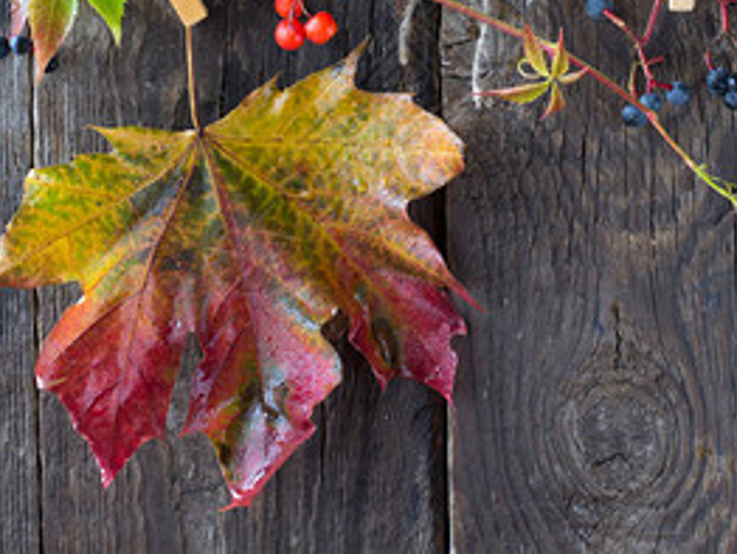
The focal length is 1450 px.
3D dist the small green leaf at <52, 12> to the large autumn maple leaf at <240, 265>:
11 cm.
